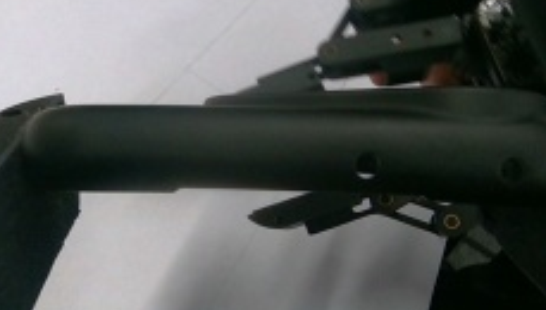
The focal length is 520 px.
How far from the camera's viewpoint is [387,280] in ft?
0.996

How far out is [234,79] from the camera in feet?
1.140

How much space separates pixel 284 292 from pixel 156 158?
0.683 feet

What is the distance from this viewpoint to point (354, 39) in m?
0.190

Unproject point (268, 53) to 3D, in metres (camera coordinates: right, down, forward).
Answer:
(-0.004, -0.073, 0.377)

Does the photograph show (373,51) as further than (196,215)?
No

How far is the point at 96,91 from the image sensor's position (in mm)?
299

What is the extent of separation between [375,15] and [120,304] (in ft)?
0.549

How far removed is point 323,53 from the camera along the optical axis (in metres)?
0.191

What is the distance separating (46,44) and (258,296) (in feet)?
0.633

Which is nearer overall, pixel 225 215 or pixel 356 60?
pixel 356 60

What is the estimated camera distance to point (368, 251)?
31.0cm

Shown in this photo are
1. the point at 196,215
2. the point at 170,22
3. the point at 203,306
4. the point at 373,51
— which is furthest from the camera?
the point at 170,22

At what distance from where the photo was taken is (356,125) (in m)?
0.078

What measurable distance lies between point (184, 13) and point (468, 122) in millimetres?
317

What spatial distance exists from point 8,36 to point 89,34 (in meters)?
0.047

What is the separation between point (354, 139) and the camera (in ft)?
0.253

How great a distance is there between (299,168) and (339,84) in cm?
30.9

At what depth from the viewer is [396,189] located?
0.079 meters

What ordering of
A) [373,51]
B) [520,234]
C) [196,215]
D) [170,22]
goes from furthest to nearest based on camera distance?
[170,22] → [196,215] → [373,51] → [520,234]

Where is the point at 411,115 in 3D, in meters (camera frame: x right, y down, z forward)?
(0.021, -0.006, 0.079)

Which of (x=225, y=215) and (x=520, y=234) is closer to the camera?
(x=520, y=234)

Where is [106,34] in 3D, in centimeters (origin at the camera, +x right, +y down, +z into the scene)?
(-10.6, -7.6, 32.6)
